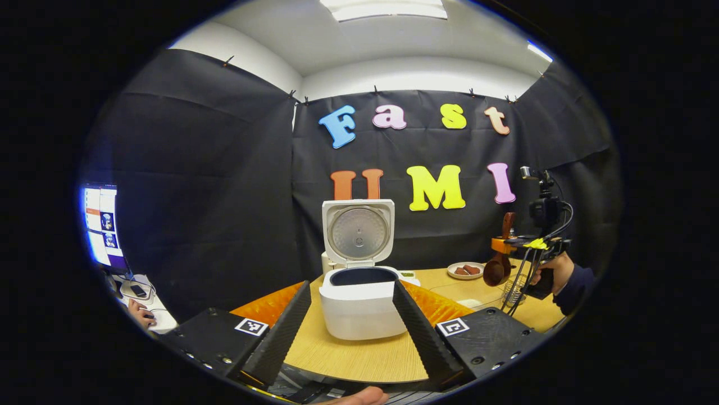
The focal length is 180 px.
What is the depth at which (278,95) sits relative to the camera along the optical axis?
3.093 feet

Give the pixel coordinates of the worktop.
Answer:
(359, 354)

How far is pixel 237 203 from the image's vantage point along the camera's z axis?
742 mm

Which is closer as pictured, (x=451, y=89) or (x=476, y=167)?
(x=476, y=167)

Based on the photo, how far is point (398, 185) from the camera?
1040 mm

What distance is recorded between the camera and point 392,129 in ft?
3.473

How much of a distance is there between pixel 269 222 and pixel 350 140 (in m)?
0.761

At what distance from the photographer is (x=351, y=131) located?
109.7 cm

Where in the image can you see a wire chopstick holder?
(514, 289)

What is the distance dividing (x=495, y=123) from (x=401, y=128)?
0.745m

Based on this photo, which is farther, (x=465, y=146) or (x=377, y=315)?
(x=465, y=146)

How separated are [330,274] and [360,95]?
4.292ft

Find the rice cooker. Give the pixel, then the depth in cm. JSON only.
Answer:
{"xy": [359, 304], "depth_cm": 29.3}

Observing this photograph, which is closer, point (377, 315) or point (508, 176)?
point (377, 315)

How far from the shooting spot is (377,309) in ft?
0.967

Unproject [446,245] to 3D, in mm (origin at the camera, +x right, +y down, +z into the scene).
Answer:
(505, 259, 920)

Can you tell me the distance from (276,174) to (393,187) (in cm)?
70.9

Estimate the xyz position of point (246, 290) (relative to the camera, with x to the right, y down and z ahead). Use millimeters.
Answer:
(-581, 501, 698)

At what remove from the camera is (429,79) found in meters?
1.345

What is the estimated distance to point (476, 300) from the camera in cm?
41.9
